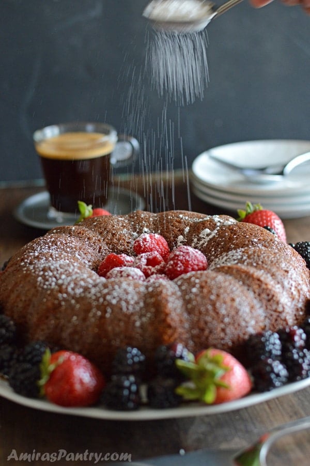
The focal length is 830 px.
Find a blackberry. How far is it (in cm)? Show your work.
Location: (170, 359)
Endpoints: (161, 375), (181, 343)
Size in the image = sqrt((181 - 161)^2 + (375 - 343)^2) = 38 px
Actual size: about 2.2 cm
Distance = focal length * actual size / size in the image = 830 * 2.2 / 38 = 48.1 cm
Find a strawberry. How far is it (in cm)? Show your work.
Location: (214, 377)
Endpoints: (181, 371), (250, 379)
Size in the image = sqrt((250 - 181)^2 + (379 - 371)^2) = 69 px
Actual size: about 3.9 cm
Distance = focal length * actual size / size in the image = 830 * 3.9 / 69 = 46.9 cm
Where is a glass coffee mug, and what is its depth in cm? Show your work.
Location: (81, 162)
Endpoints: (47, 187), (130, 136)
Size in the image = sqrt((130 - 47)^2 + (187 - 136)^2) = 97 px
Actual size: about 10.2 cm
Distance = focal length * actual size / size in the image = 830 * 10.2 / 97 = 87.3 cm
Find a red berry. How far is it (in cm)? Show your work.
Location: (73, 380)
Endpoints: (50, 363), (98, 397)
Size in the image = sqrt((98 - 50)^2 + (397 - 363)^2) = 59 px
Actual size: about 3.4 cm
Distance = focal length * actual size / size in the image = 830 * 3.4 / 59 = 47.8 cm
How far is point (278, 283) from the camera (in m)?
0.55
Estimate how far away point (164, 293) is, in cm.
52.2
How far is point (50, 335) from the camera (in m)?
0.52
